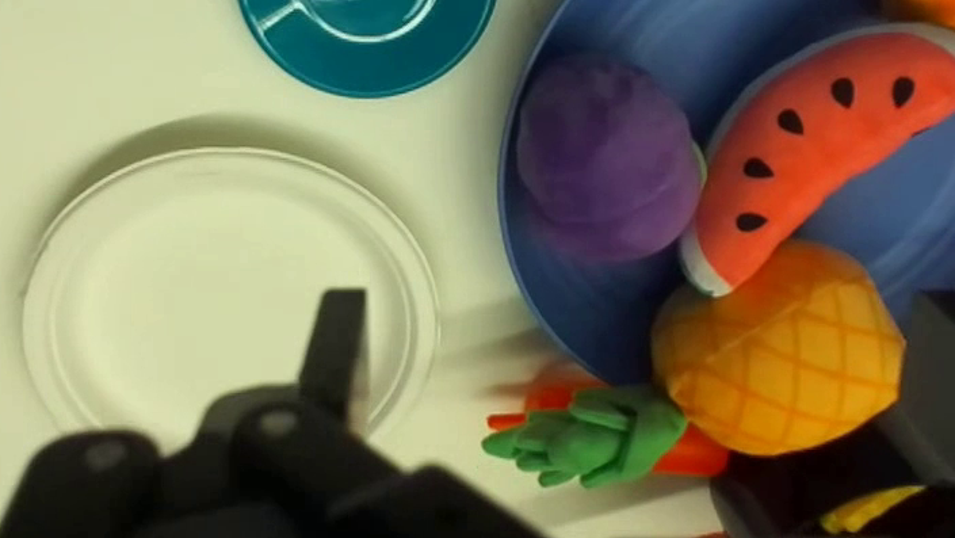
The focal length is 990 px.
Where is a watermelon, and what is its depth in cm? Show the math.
Position in the image: (829, 149)
Edge pixels: (683, 235), (943, 27)
Apparent span = √((943 - 683)² + (235 - 27)²) = 333 px
True span ≈ 12.4 cm
Depth = focal length · true span / apparent span = 990 · 12.4 / 333 = 36.9 cm
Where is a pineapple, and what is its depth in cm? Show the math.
Position in the image: (782, 350)
Edge pixels: (673, 402), (885, 307)
Apparent span = √((885 - 673)² + (402 - 307)²) = 232 px
True span ≈ 9.5 cm
Depth = focal length · true span / apparent span = 990 · 9.5 / 232 = 40.5 cm
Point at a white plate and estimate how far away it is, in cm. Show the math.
Position in the image: (203, 290)
Edge pixels: (24, 308), (431, 280)
Apparent span = √((431 - 24)² + (308 - 280)²) = 408 px
True span ≈ 17.3 cm
Depth = focal length · true span / apparent span = 990 · 17.3 / 408 = 42.0 cm
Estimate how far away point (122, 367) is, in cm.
44.9
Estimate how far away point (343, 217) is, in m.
0.423
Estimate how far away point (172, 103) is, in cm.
40.0
